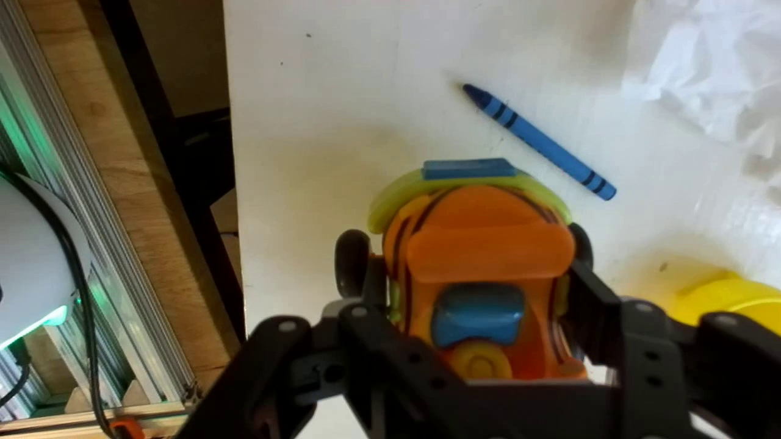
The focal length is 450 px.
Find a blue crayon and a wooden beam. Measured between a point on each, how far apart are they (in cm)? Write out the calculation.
Blue crayon: at (543, 144), depth ≈ 19.8 cm
Wooden beam: at (100, 121), depth ≈ 40.5 cm
Gap in the image plane ≈ 33.6 cm
Depth gap = 40.5 − 19.8 = 20.7 cm
Straight-line distance = √(gap in the image plane² + depth gap²) = √(33.6² + 20.7²) = 39.5 cm
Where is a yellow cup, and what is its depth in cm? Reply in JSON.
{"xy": [729, 299], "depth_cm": 20.8}
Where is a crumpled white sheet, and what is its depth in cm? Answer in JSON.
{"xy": [701, 73], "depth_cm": 17.9}
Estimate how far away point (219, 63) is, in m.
1.05
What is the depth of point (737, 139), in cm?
19.5
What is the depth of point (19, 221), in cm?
36.6
